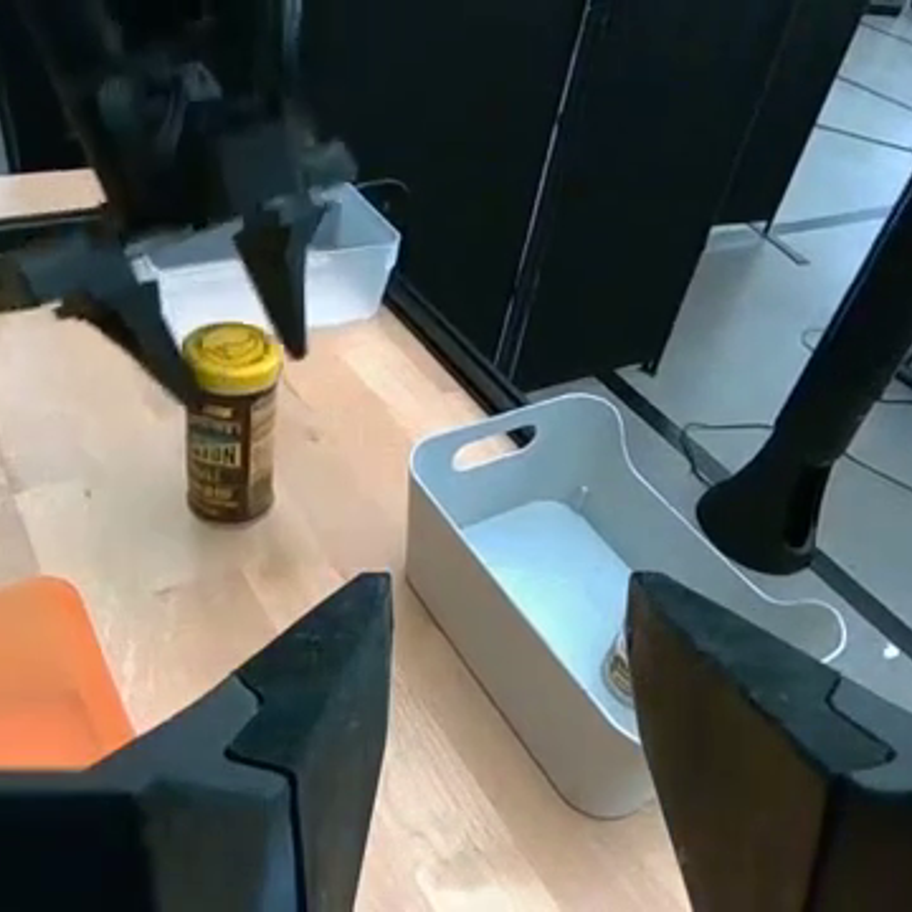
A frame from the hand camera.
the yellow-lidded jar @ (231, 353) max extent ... 4 in.
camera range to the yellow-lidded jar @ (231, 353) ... 16 in.
